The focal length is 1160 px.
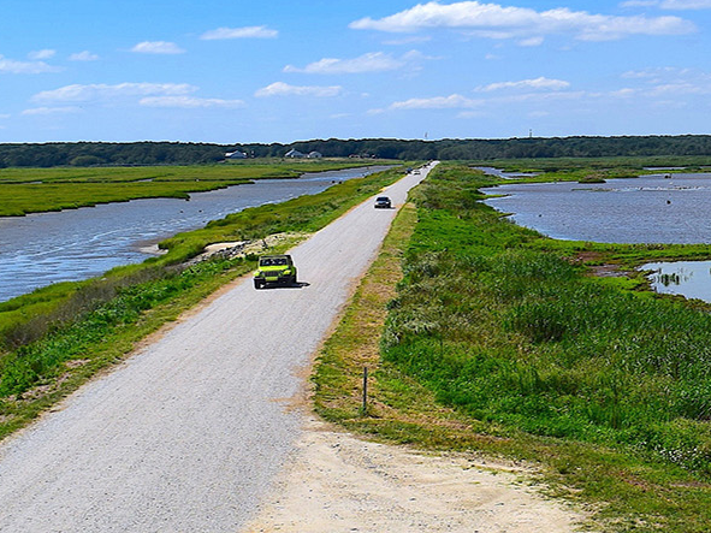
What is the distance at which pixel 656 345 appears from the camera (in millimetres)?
37034

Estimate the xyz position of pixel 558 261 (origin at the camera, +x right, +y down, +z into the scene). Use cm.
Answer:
(1134, -9, 6487)

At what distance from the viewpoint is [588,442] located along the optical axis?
27046mm

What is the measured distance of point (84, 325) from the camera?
4702 centimetres

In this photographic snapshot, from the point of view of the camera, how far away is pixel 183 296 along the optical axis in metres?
55.1

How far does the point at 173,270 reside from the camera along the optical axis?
7076 cm

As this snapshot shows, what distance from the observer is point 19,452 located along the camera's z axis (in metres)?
28.2

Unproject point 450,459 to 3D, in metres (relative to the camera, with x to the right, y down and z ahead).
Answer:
(2.17, 4.13, 26.00)

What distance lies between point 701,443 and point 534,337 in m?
15.9

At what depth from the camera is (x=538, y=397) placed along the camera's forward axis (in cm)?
3145

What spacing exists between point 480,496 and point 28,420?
13.2 meters

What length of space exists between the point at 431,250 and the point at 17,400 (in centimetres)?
3467

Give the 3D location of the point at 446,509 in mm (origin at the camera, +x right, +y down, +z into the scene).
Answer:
(1790, 4405, 22129)

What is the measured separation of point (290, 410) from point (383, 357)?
7.63m

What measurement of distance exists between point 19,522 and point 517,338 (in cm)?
2097

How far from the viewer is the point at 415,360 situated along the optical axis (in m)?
36.9

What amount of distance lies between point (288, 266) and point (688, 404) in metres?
29.8

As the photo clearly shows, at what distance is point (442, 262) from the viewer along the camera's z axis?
59.2 m
